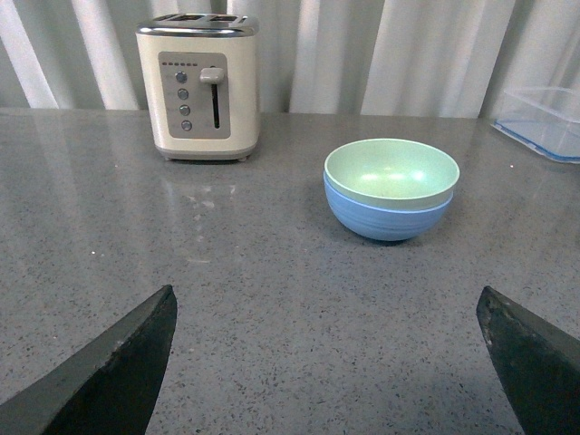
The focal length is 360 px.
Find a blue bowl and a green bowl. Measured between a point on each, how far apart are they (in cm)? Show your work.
Blue bowl: pixel (373, 222), depth ≈ 35.1 cm
Green bowl: pixel (395, 174), depth ≈ 44.3 cm
Difference in the image plane ≈ 7.6 cm
Depth difference = 44.3 - 35.1 = 9.2 cm
Distance = √(difference in the image plane² + depth difference²) = √(7.6² + 9.2²) = 11.9 cm
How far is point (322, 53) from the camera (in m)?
0.70
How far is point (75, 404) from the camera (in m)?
0.06
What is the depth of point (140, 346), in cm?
7.9
